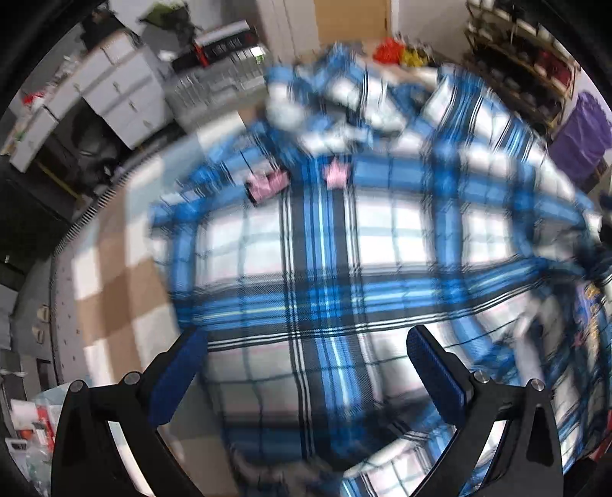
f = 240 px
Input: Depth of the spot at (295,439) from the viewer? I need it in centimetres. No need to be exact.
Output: 10 cm
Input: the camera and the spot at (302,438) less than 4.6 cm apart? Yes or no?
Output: no
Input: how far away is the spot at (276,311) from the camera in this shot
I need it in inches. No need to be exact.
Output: 5 in
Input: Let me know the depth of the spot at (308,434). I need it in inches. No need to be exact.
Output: 4 in
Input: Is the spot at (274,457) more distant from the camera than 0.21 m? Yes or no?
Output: no
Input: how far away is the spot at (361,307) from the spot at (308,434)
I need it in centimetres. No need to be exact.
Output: 8 cm
